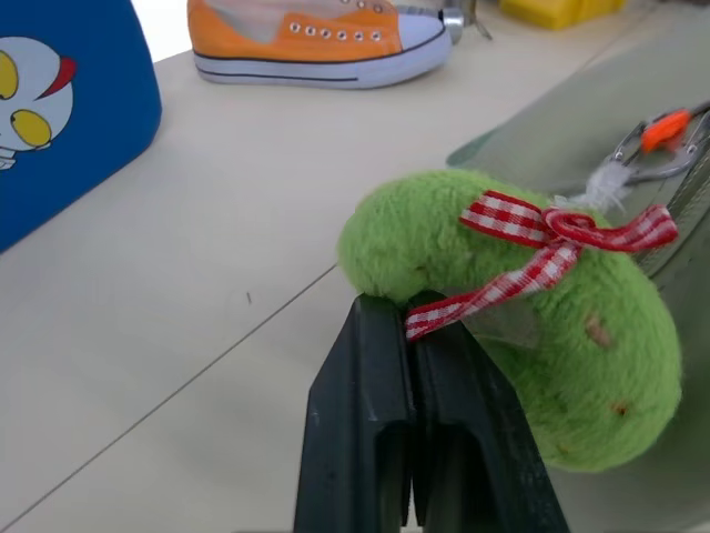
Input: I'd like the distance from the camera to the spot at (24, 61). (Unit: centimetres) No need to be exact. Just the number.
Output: 27
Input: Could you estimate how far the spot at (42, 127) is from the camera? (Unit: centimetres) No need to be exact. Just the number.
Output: 30
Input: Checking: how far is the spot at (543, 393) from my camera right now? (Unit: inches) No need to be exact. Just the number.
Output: 3
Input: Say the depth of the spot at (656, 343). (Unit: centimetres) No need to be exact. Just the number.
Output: 7
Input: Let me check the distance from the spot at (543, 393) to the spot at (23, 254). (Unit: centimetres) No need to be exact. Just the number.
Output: 35
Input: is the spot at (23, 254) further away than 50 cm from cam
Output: no
